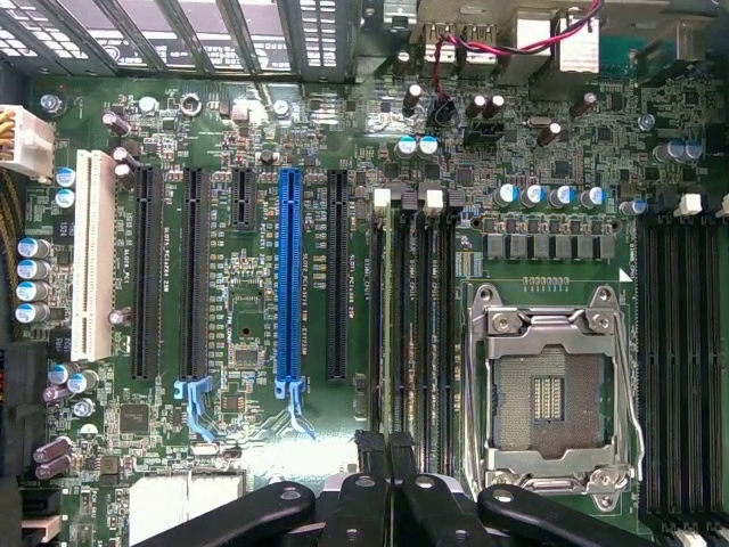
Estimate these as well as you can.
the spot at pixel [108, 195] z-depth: 7.5 inches.
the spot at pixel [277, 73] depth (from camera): 7.8 inches.
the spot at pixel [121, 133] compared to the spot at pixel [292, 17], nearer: The spot at pixel [292, 17].
